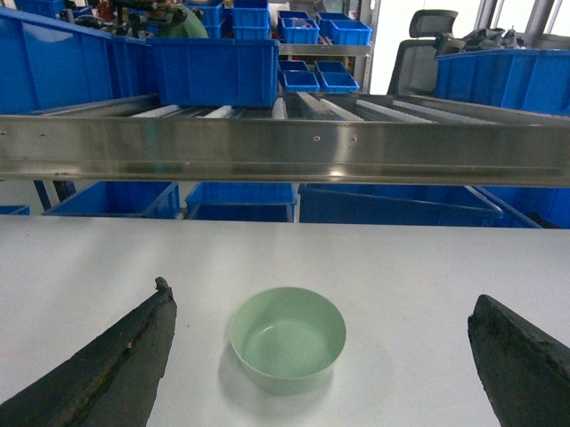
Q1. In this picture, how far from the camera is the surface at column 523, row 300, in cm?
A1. 48.6 centimeters or so.

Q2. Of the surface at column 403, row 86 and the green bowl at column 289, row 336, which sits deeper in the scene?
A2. That's the surface at column 403, row 86.

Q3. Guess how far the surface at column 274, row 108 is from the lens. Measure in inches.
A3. The depth is 39.1 inches.

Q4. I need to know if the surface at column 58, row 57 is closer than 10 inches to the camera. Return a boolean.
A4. false

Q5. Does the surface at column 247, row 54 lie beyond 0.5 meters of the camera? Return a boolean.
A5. true

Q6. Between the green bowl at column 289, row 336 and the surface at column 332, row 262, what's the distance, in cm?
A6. Looks like 15.8 centimeters.

